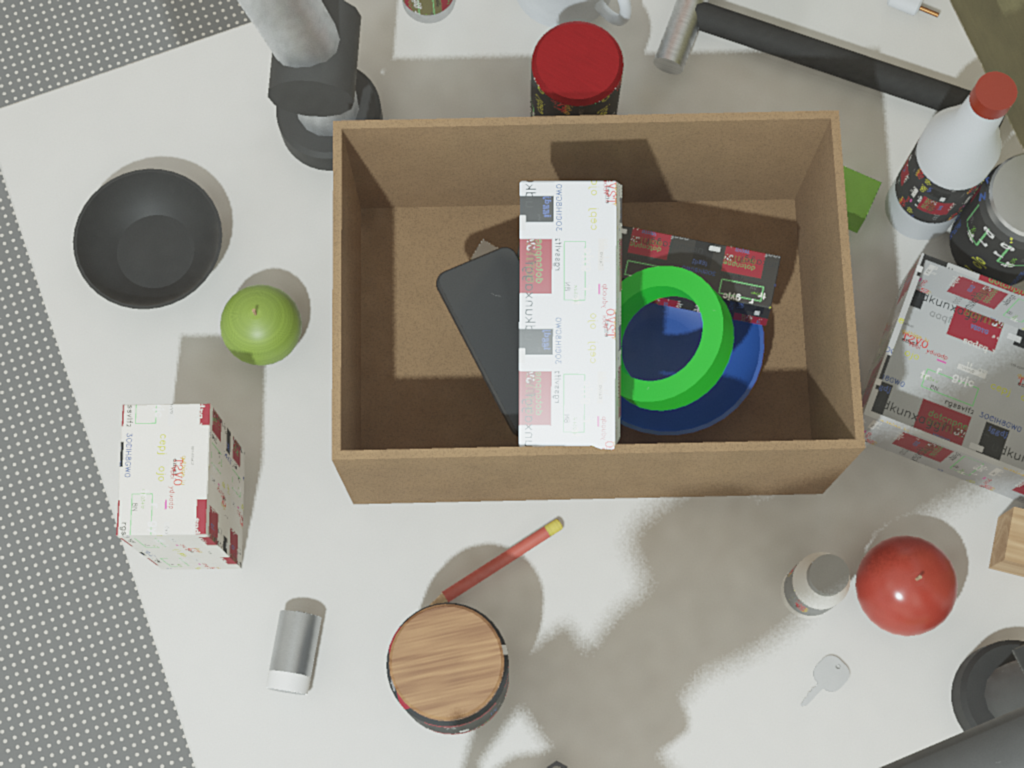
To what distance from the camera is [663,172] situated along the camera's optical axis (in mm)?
1355

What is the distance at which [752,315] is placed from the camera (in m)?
1.319

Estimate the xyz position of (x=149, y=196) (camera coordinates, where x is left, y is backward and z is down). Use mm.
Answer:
(304, -1408, -157)

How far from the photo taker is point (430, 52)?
145.7 centimetres

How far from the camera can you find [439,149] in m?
1.298

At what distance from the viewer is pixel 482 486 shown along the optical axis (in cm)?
129.6

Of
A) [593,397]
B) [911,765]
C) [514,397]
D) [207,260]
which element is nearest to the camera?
[911,765]

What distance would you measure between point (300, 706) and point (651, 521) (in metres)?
0.315

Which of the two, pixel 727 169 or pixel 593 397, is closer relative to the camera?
pixel 593 397

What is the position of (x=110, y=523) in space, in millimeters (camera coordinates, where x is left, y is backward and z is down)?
(533, -2226, 185)

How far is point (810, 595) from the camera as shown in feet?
4.136

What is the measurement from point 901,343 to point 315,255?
49.4cm

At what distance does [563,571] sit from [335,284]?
30.4 centimetres

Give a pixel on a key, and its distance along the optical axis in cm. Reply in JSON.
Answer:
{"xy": [827, 677], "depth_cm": 131.6}

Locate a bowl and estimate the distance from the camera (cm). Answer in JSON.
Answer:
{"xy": [147, 239], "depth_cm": 140.9}

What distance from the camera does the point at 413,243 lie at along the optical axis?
1.409 meters

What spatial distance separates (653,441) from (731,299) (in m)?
0.141

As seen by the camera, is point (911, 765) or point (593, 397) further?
point (593, 397)

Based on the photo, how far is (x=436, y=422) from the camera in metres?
1.369
